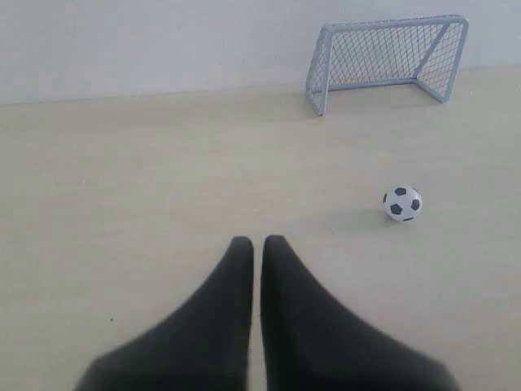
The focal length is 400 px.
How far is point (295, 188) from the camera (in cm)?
44.1
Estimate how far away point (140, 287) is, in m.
0.334
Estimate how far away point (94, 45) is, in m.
0.602
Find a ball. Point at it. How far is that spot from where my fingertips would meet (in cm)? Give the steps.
Where the fingertips would meet: pixel (264, 284), depth ≈ 12.0 cm
Ball: pixel (403, 203), depth ≈ 37.3 cm
Forward = object depth - fingertip depth = 37.3 - 12.0 = 25.3 cm
Right of the fingertips ≈ 13.2 cm
Down from the fingertips ≈ -0.8 cm
Straight-line distance = √(forward² + right² + down²) = √(25.3² + 13.2² + (-0.8)²) = 28.5 cm
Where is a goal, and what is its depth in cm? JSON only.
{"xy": [388, 61], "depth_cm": 65.9}
